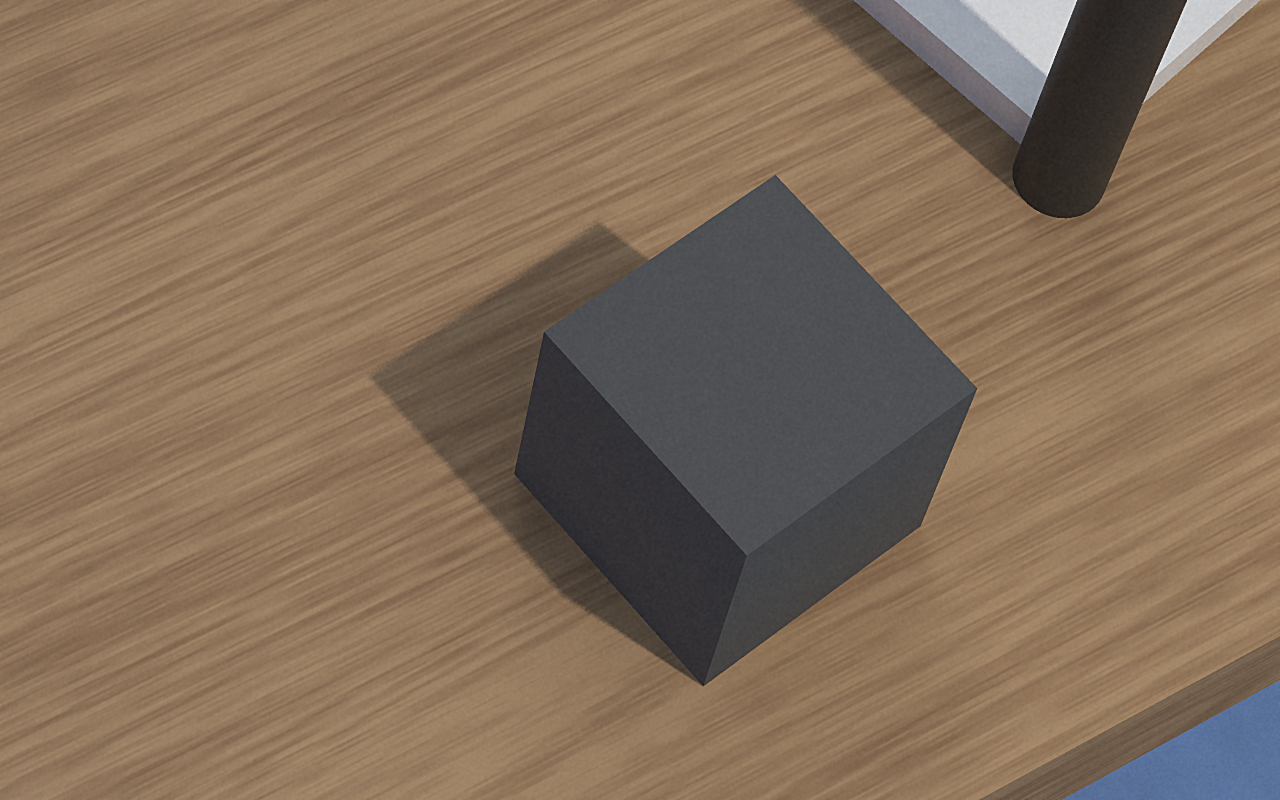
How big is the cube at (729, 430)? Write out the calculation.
Actual size ≈ 6.4 cm
Edge pixels: (588, 557), (885, 292)
Size in the image = sqrt((885 - 588)^2 + (557 - 292)^2) = 398 px
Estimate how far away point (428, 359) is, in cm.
63.8
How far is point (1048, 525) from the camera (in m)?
0.637
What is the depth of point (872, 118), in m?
0.670
